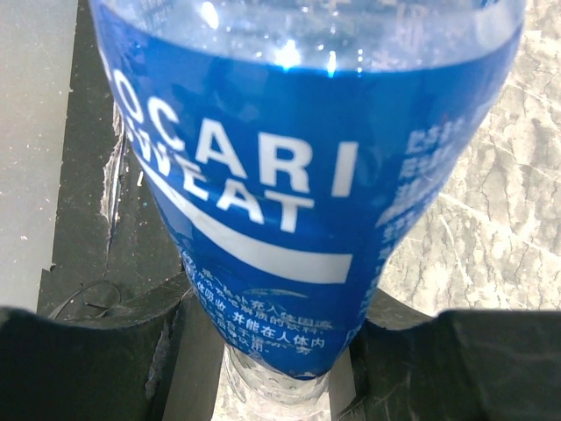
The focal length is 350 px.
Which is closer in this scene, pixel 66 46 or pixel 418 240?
pixel 418 240

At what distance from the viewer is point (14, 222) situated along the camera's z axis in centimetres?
28.6

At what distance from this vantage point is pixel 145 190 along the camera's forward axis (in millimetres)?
260

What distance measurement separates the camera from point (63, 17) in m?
0.27

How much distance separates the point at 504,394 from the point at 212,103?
0.139 feet

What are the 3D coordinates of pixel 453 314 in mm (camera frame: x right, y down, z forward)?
(16, 10, 34)

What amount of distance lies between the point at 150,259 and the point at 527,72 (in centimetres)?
28.1

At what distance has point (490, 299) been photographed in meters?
0.21

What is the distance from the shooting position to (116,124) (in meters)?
0.26

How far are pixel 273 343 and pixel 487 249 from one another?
0.19m

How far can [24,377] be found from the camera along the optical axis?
0.03 metres

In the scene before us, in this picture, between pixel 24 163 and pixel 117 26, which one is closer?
pixel 117 26

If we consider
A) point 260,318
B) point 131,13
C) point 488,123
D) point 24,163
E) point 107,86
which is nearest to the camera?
point 131,13

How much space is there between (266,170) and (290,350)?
4.3 centimetres

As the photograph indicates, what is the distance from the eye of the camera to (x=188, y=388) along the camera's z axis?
0.06 metres

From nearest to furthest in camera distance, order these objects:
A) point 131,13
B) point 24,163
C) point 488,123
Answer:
1. point 131,13
2. point 488,123
3. point 24,163

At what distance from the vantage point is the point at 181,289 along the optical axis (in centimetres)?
9.3

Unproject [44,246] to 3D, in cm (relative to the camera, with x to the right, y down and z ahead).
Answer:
(-20.0, 3.1, 28.0)

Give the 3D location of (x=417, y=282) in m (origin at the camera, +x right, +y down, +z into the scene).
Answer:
(0.084, 0.048, 0.221)

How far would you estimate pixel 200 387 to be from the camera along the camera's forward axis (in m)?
0.07

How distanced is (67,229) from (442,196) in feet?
0.92

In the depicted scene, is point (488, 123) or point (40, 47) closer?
point (488, 123)

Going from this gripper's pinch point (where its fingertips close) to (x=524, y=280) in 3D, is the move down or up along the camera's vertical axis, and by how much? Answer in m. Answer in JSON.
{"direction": "down", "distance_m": 0.025}

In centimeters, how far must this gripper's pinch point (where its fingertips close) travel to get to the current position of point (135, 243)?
15.9

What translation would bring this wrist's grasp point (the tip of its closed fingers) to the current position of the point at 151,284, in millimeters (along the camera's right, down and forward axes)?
(-98, 39, 113)

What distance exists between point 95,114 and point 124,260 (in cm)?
11.5

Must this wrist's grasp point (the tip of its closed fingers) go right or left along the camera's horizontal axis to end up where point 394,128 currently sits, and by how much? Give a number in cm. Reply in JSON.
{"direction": "right", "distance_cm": 1.9}
